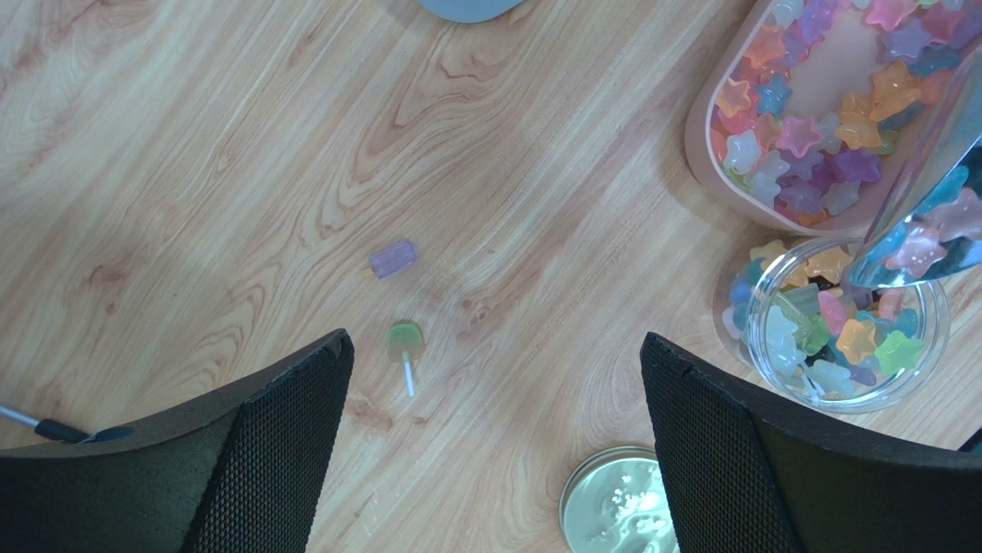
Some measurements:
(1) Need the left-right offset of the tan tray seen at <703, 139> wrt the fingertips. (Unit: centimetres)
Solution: Roughly 9.9 centimetres right.
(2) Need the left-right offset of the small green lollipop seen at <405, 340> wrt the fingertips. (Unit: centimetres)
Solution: Roughly 5.4 centimetres left.
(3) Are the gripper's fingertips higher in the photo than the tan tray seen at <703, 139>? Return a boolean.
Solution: False.
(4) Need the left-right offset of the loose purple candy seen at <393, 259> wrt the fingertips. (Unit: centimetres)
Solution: Roughly 6.0 centimetres left.
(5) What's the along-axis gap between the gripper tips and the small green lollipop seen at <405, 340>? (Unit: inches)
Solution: 3.2 inches forward.
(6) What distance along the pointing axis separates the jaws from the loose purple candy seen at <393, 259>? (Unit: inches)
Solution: 4.5 inches in the pointing direction.
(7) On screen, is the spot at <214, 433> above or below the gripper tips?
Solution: In the 2D image, the spot at <214, 433> is below the gripper tips.
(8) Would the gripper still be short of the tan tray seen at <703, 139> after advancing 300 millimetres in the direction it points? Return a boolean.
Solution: false
